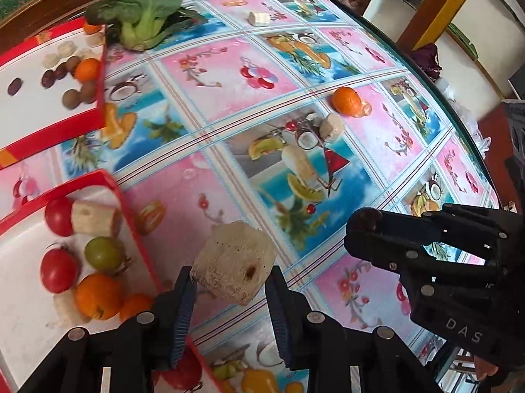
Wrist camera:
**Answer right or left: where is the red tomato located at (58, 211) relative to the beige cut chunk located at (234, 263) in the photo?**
left

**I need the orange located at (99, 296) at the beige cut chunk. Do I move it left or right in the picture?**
right

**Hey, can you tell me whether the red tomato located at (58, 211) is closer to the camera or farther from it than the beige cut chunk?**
farther

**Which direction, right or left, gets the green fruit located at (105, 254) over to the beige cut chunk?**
right

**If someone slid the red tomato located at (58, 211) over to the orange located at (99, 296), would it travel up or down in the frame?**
down

